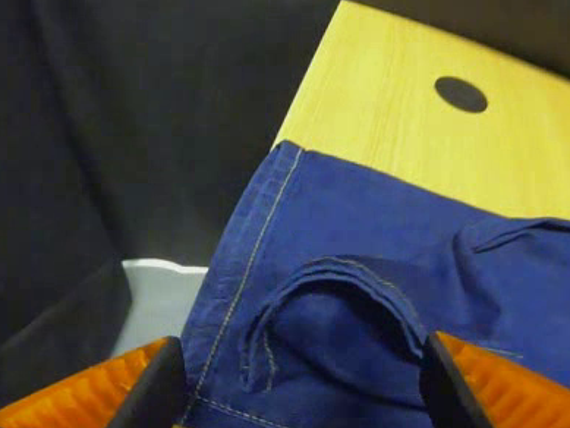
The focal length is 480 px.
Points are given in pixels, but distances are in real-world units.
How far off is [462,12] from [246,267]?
1.299 feet

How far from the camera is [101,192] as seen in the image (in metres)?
0.741

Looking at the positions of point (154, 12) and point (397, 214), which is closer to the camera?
point (397, 214)

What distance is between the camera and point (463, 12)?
43.7 centimetres

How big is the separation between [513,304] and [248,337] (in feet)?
0.520

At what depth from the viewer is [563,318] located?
25.3 centimetres

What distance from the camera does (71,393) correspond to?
106 mm

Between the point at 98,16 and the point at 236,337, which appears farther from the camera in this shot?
the point at 98,16

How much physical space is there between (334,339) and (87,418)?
143 mm

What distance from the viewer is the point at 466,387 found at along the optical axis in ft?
0.365

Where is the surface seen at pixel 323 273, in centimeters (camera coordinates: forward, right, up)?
(21.9, 1.8, -3.2)

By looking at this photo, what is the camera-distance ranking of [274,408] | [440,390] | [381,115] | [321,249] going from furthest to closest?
[381,115] > [321,249] > [274,408] > [440,390]

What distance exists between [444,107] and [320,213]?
195 mm

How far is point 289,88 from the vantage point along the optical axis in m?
0.594

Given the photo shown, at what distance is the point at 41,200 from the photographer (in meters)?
0.603

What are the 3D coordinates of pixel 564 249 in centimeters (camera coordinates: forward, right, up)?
(28.8, 19.5, -3.4)

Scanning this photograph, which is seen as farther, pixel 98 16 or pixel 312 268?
pixel 98 16

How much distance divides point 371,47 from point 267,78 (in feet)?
0.598

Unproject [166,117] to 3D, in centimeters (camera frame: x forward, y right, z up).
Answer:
(64.8, -17.3, 15.4)

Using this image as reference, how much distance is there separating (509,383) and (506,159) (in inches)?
11.82

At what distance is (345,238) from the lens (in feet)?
0.909

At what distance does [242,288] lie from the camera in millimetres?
245

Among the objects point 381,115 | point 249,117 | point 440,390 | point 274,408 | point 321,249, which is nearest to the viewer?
point 440,390
